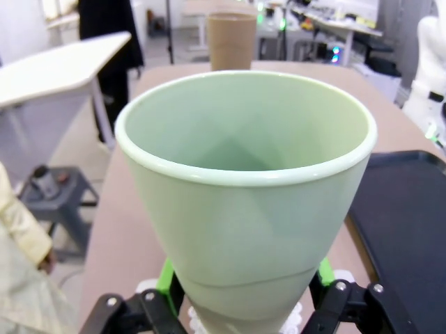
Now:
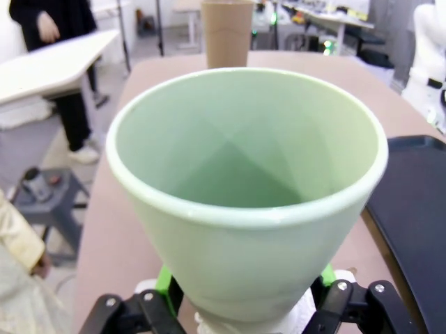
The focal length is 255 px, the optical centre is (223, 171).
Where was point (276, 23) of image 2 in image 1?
[285, 29]
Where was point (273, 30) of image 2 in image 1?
[282, 36]
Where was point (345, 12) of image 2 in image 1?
[354, 20]
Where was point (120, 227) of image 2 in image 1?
[126, 229]
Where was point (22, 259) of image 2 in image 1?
[31, 254]
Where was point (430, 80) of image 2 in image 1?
[431, 93]
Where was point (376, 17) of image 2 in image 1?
[385, 24]
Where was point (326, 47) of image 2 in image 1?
[334, 54]
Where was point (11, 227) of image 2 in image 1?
[21, 224]
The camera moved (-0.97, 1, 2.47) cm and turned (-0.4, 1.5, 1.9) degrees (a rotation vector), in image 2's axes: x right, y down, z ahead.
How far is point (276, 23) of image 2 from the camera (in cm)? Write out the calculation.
In image 1: (285, 29)
Lens distortion: too large to triangulate
Depth ≈ 154.9 cm
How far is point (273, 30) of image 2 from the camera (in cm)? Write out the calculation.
In image 1: (282, 36)
Lens distortion: too large to triangulate
Depth ≈ 164.9 cm
